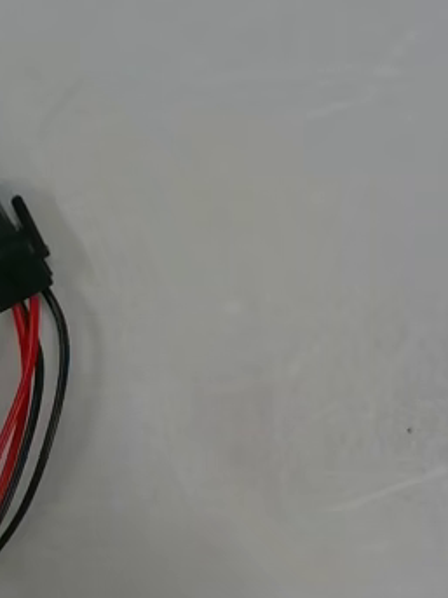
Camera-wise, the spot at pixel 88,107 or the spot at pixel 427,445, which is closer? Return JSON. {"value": "spot at pixel 88,107"}
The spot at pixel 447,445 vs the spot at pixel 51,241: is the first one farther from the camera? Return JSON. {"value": true}
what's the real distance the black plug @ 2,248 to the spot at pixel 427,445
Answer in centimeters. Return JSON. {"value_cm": 13.4}
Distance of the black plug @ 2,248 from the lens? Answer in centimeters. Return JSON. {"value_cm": 16.4}
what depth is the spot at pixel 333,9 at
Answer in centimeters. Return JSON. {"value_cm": 17.2}
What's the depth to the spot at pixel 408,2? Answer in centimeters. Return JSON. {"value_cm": 17.5}
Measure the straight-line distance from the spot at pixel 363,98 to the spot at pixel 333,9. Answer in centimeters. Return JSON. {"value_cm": 2.1}
